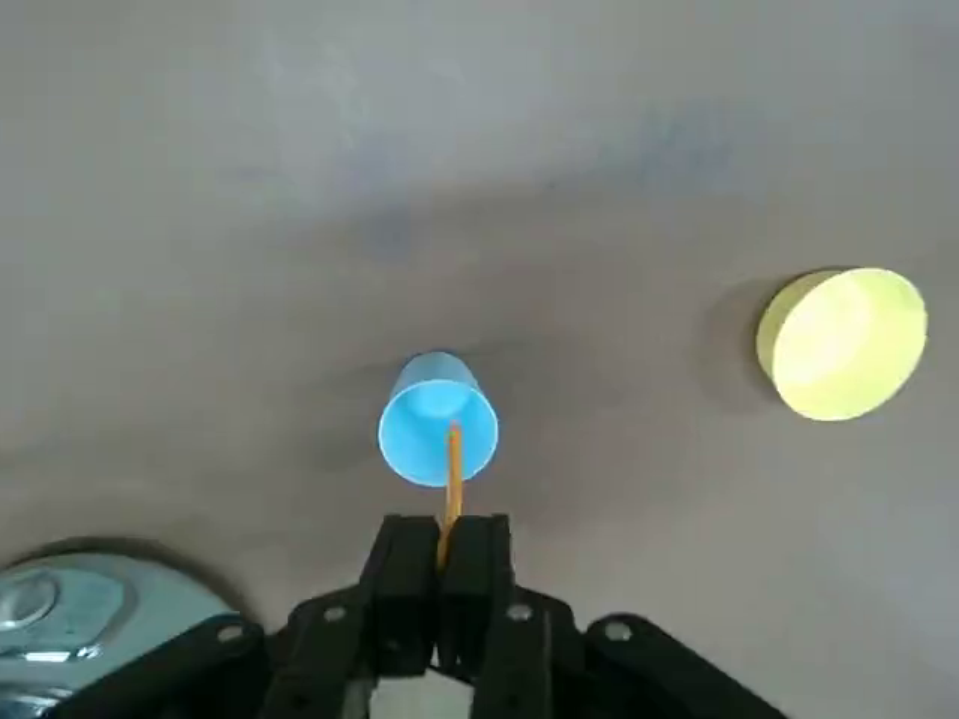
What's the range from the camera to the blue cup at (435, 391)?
17 inches

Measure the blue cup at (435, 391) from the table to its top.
3 inches

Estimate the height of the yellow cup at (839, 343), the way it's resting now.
2 inches

